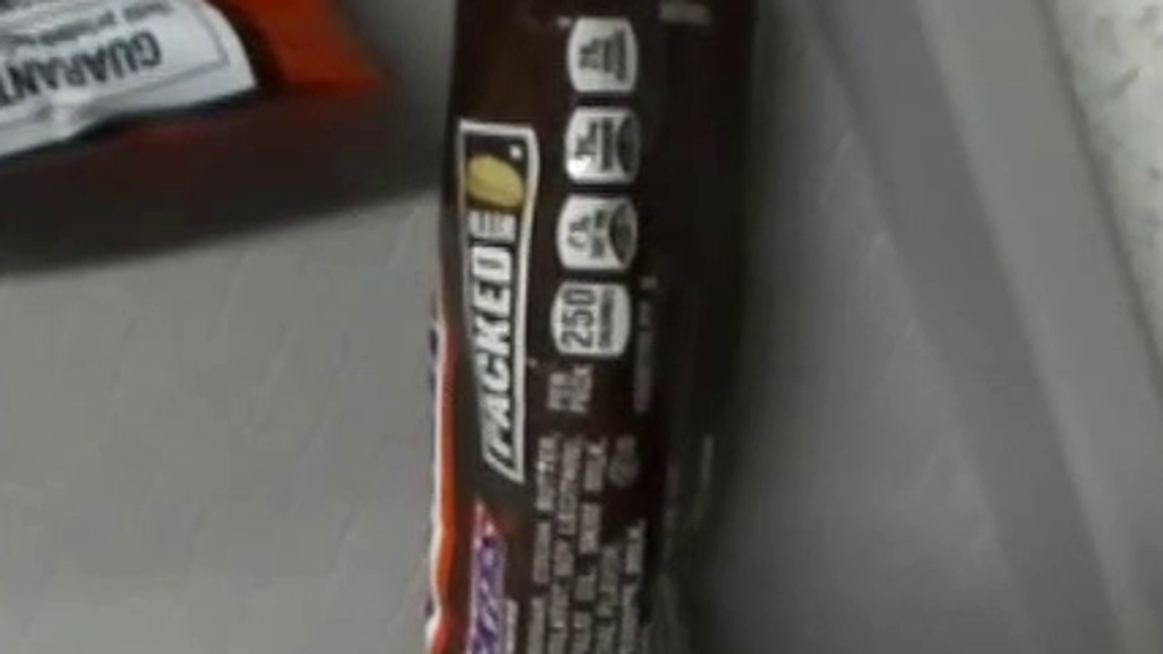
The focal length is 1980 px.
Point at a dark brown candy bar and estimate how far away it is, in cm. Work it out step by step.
Pixel: (605, 9)
Edge pixels: (439, 396), (720, 408)
Apparent span = sqrt((720 - 439)**2 + (408 - 396)**2) = 281 px
Actual span ~ 3.0 cm
Distance = focal length * actual span / apparent span = 1980 * 3.0 / 281 = 21.1 cm
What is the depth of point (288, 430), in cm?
23.5
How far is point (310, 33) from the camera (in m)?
0.19
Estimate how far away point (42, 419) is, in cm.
23.8
